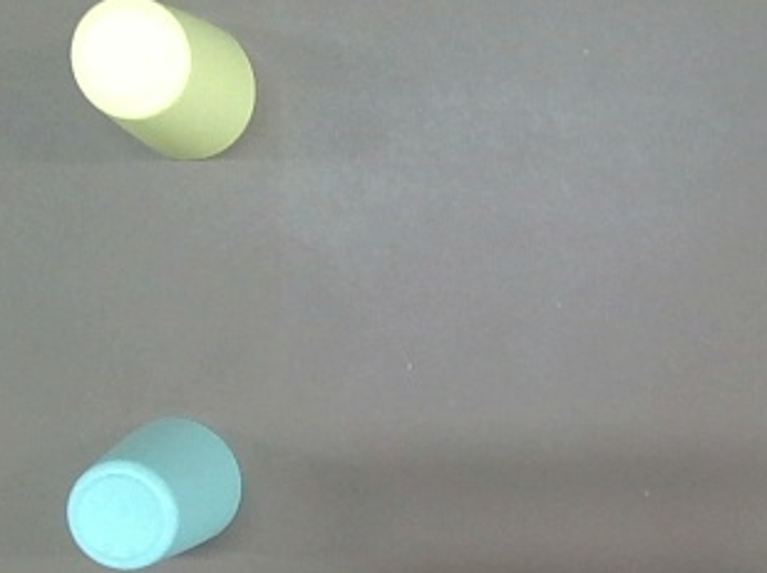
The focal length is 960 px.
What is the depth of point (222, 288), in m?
0.545
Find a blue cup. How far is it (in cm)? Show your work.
Pixel: (162, 492)
Edge pixels: (72, 534), (232, 454)
Size in the image = sqrt((232 - 72)^2 + (534 - 454)^2) = 179 px
Physical size: about 9.8 cm
Distance from the camera = focal length * physical size / size in the image = 960 * 9.8 / 179 = 52.6 cm
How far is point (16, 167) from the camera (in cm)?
53.7
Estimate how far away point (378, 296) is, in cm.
54.5
